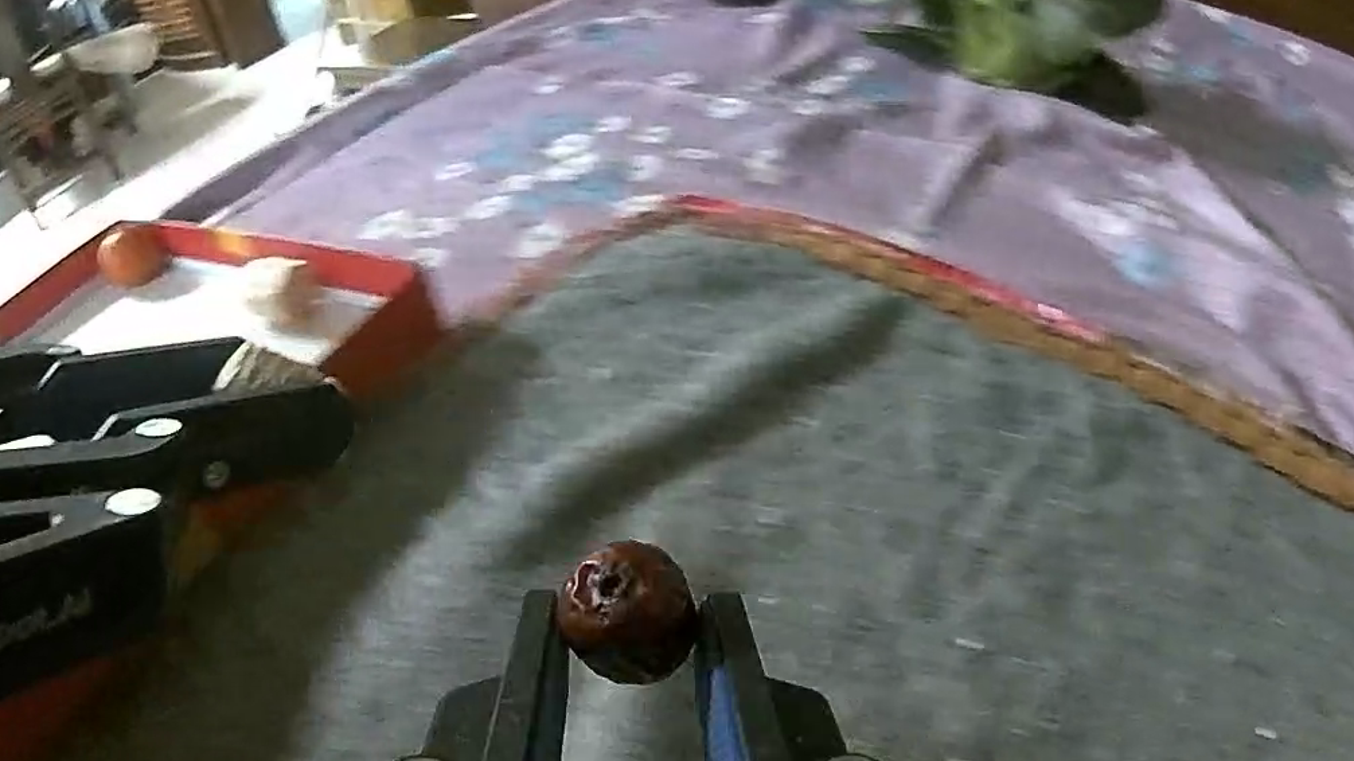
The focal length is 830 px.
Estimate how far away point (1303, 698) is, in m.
0.15
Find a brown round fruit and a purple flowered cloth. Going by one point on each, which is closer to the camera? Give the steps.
Brown round fruit: pixel (625, 616), depth ≈ 10.6 cm
Purple flowered cloth: pixel (1253, 234), depth ≈ 24.9 cm
Compare the depths: 10.6 < 24.9
Closer: brown round fruit
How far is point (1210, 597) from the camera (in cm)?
17.5
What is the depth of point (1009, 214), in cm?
30.8
